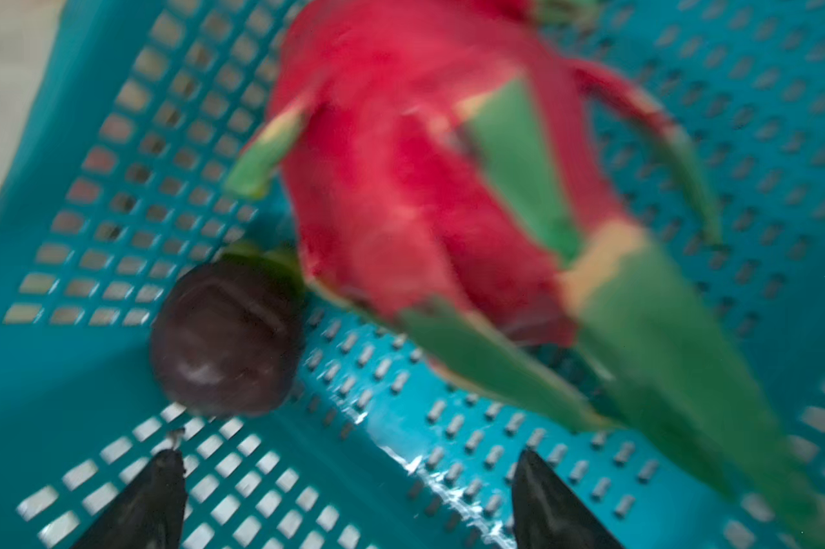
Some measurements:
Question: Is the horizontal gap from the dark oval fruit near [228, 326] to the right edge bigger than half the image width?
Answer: Yes.

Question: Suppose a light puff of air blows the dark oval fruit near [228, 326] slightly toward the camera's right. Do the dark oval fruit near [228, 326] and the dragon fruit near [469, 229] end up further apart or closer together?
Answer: Closer together.

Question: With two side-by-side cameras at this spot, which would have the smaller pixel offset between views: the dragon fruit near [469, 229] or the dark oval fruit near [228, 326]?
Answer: The dark oval fruit.

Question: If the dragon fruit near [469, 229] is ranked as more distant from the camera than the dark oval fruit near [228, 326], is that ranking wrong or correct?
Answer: Wrong.

